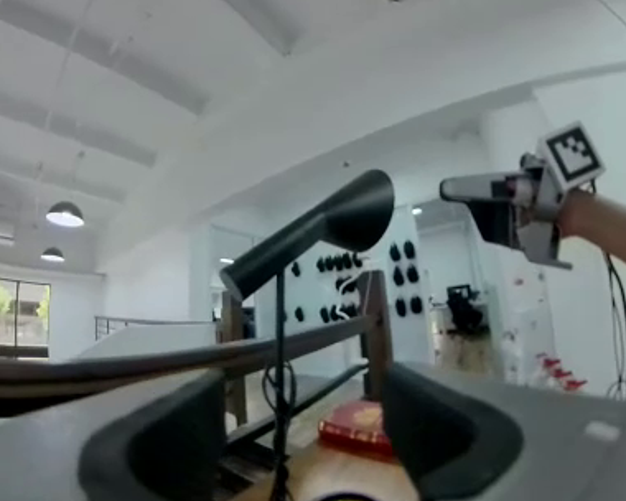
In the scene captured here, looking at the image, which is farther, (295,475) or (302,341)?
(302,341)

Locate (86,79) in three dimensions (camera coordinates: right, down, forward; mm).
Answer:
(-2732, -2083, 1961)

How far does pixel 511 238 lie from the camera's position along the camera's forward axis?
0.283 m

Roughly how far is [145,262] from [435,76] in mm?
4750

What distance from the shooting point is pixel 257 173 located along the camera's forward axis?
2.158 meters

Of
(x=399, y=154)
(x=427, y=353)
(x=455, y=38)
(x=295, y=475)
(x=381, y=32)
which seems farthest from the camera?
(x=399, y=154)

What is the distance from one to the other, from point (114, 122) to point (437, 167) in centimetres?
477.5

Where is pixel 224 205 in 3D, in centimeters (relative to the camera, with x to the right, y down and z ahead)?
(-93.7, -48.5, 252.5)

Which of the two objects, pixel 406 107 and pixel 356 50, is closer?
pixel 406 107

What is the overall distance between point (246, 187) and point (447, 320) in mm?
6272

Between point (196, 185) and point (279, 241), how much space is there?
290.8cm

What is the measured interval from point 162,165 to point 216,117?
1.504 metres

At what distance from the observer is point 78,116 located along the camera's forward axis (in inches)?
95.00

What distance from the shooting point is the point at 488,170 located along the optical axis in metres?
2.878

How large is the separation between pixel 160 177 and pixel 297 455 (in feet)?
13.889

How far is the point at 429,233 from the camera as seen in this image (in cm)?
669.1

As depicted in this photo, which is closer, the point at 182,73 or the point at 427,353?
the point at 182,73

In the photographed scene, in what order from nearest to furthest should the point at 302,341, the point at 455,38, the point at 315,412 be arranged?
the point at 302,341 → the point at 455,38 → the point at 315,412

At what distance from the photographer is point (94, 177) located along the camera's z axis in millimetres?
3692

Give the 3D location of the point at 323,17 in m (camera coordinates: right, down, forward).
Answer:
(0.142, -2.328, 1.928)

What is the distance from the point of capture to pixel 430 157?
3.335 m

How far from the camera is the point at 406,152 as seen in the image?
3528mm

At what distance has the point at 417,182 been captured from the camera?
3.394m
